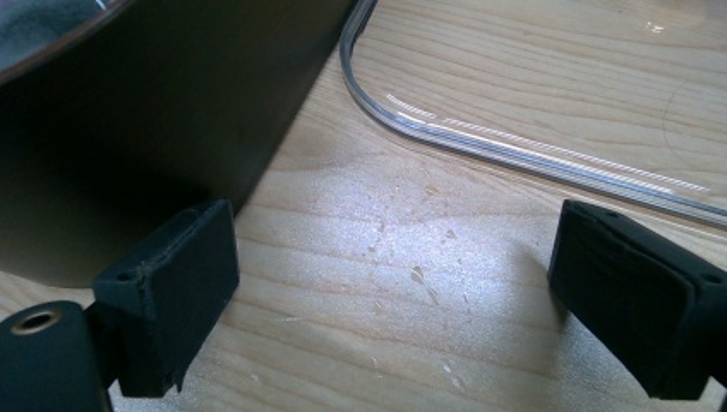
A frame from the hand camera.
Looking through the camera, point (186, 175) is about 9.0 centimeters away.
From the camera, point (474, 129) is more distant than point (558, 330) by 3.2 centimeters.
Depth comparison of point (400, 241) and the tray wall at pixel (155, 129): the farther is point (400, 241).
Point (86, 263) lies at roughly 10.0 centimeters from the camera.
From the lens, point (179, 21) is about 7.7 centimeters away.
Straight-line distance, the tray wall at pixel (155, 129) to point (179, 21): 2.4 centimeters.
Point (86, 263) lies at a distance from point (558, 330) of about 13.7 centimeters.
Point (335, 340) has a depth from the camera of 11.2 centimeters.
